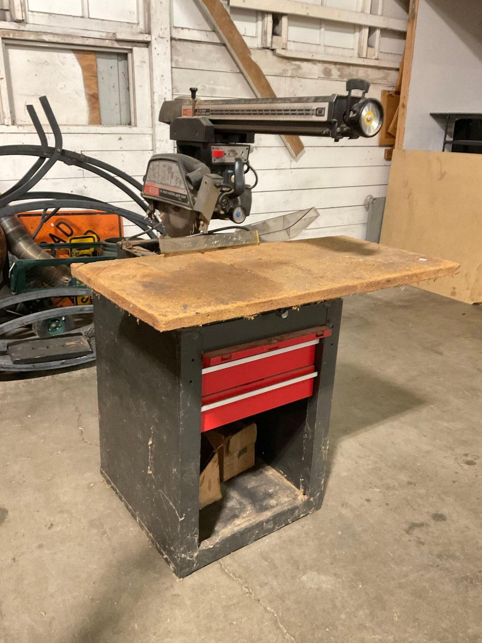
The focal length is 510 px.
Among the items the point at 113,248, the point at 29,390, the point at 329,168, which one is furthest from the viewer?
the point at 329,168

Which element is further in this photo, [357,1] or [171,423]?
[357,1]

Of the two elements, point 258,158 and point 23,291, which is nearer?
point 23,291

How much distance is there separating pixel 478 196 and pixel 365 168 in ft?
3.32

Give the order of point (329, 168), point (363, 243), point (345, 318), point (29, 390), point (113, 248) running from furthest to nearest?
point (329, 168) > point (345, 318) > point (113, 248) > point (29, 390) > point (363, 243)

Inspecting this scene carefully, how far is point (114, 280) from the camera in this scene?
1.23 m

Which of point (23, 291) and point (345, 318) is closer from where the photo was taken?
point (23, 291)

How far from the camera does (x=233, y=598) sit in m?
1.33

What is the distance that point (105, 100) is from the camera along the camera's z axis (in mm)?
3098

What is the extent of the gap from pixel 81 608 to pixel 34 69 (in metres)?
2.75

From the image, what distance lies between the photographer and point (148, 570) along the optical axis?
1.41 m

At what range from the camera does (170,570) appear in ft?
4.64

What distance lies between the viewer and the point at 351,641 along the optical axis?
1232 mm

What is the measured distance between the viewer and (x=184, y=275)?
1.29 meters

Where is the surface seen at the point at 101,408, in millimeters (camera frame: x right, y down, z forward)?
(-456, 285, 1651)

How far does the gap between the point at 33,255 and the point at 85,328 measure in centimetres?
49

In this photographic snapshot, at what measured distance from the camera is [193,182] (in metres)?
1.46

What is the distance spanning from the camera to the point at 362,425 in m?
2.15

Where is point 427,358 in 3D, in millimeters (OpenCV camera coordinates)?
(1023, 204, 2779)

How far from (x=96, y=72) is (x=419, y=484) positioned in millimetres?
2828

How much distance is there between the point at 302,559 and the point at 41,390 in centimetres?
142

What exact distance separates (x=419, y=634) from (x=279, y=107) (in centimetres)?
139

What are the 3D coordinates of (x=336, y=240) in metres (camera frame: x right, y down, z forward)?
(0.33, -0.28, 1.76)
